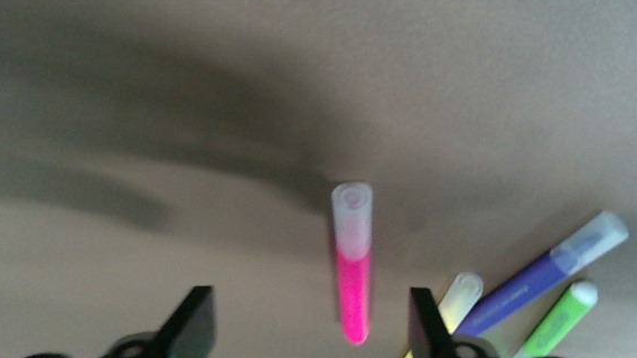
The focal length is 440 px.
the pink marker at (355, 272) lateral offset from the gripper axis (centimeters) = 1.8 right
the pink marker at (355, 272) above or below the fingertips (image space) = above
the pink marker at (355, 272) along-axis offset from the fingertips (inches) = 1.4
